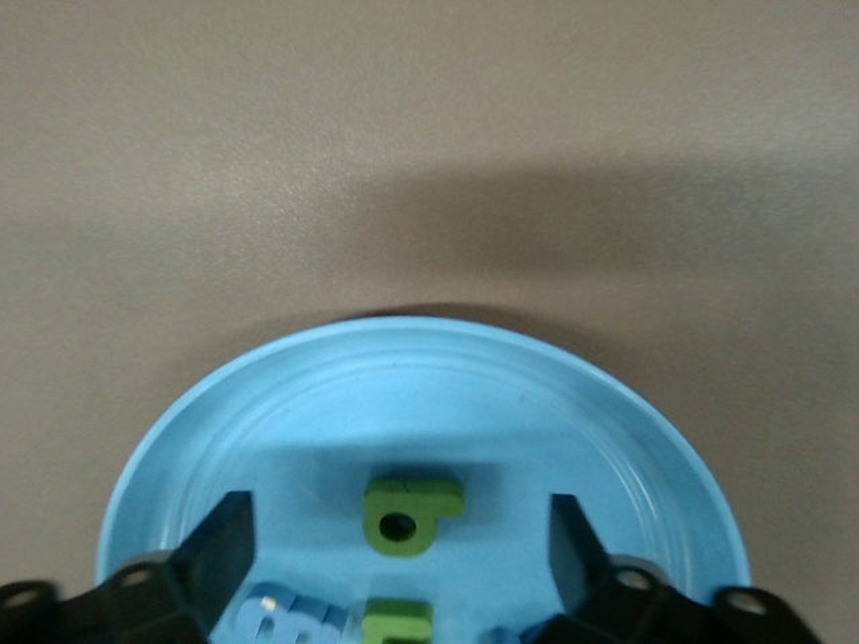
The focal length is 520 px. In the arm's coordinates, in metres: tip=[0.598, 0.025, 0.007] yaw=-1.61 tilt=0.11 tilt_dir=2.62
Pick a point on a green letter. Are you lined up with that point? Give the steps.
Green letter: pixel (414, 510)
Where the gripper would land: (401, 522)
Offset right in the image ~ 0.004 m
Offset up in the image ~ 0.004 m
Image right, in the arm's axes = (cos(yaw), sin(yaw)) = (cos(-1.61), sin(-1.61)) = (-0.039, -0.999)
Image up, in the arm's axes = (-sin(yaw), cos(yaw)) = (0.999, -0.039)
Move = offset right * image right + offset up * image up = 0.004 * (-0.039, -0.999) + 0.004 * (0.999, -0.039) = (0.004, -0.004) m
Goal = tip + move = (0.598, 0.025) + (0.004, -0.004) = (0.602, 0.021) m
Distance to move = sqrt(0.004**2 + (-0.004)**2) = 0.006 m
Lined up (within 0.02 m)? 0.006 < 0.02, so yes
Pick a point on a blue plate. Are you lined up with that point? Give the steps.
Blue plate: pixel (404, 395)
Where the gripper would land: (401, 522)
Offset right in the image ~ 0.001 m
Offset up in the image ~ 0.040 m
Image right, in the arm's axes = (cos(yaw), sin(yaw)) = (cos(-1.61), sin(-1.61)) = (-0.039, -0.999)
Image up, in the arm's axes = (-sin(yaw), cos(yaw)) = (0.999, -0.039)
Move = offset right * image right + offset up * image up = 0.001 * (-0.039, -0.999) + 0.040 * (0.999, -0.039) = (0.040, -0.003) m
Goal = tip + move = (0.598, 0.025) + (0.040, -0.003) = (0.638, 0.022) m
Distance to move = sqrt(0.040**2 + (-0.003)**2) = 0.040 m
Lined up (within 0.02 m)? 0.040 >= 0.02, so no
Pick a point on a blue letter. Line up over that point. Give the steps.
Blue letter: pixel (289, 619)
Where the gripper would land: (401, 522)
Offset right in the image ~ -0.040 m
Offset up in the image ~ -0.040 m
Image right, in the arm's axes = (cos(yaw), sin(yaw)) = (cos(-1.61), sin(-1.61)) = (-0.039, -0.999)
Image up, in the arm's axes = (-sin(yaw), cos(yaw)) = (0.999, -0.039)
Move = offset right * image right + offset up * image up = -0.040 * (-0.039, -0.999) + (-0.040) * (0.999, -0.039) = (-0.038, 0.042) m
Goal = tip + move = (0.598, 0.025) + (-0.038, 0.042) = (0.560, 0.067) m
Distance to move = sqrt((-0.038)**2 + 0.042**2) = 0.057 m
Lined up already (within 0.02 m)? 0.057 >= 0.02, so no
